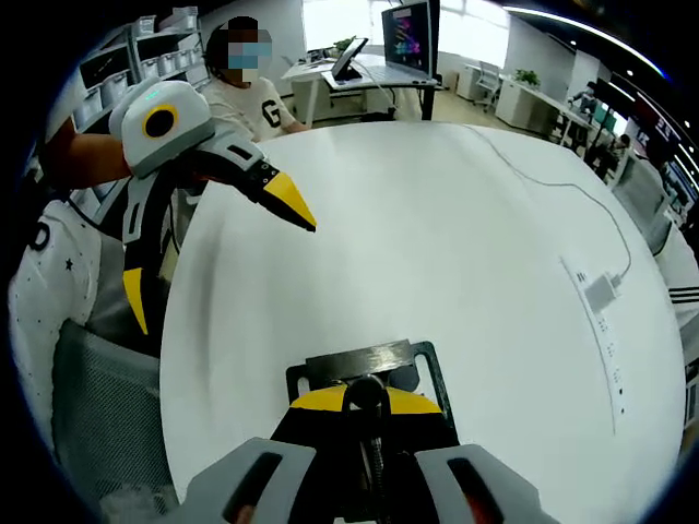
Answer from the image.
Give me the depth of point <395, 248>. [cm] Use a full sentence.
The estimated depth of point <395, 248> from the camera is 26.3 centimetres.
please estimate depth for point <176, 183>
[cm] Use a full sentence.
The estimated depth of point <176, 183> from the camera is 14.5 centimetres.
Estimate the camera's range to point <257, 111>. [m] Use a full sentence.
Point <257, 111> is at a depth of 0.614 metres.
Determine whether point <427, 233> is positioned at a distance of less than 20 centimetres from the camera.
no
